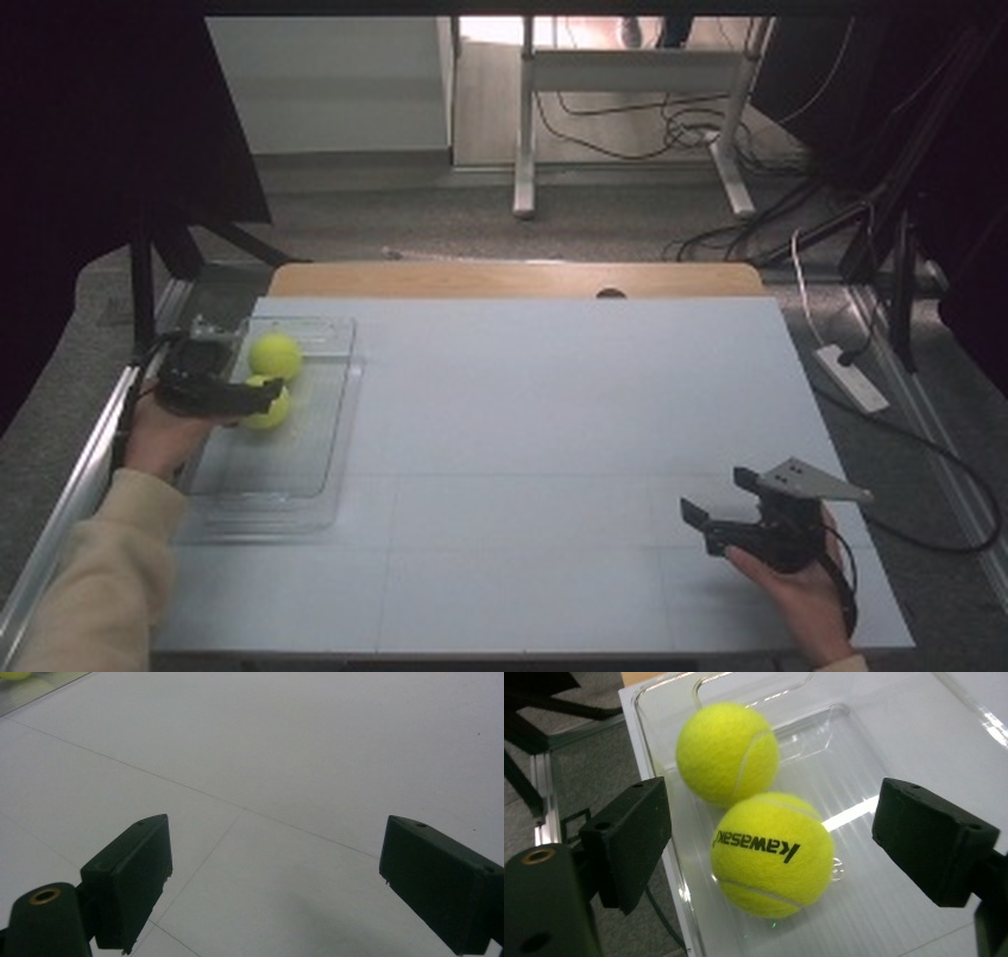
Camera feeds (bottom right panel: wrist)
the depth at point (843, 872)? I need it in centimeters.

Roughly 16.9 centimeters from the viewpoint.

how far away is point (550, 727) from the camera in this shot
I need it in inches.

46.1 inches or so.

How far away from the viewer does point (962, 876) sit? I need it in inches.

2.7 inches or so.

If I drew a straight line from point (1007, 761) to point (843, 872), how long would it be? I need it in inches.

Somewhere around 5.9 inches.

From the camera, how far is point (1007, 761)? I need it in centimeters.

18.8 centimeters or so.

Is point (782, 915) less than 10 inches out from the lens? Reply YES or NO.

YES

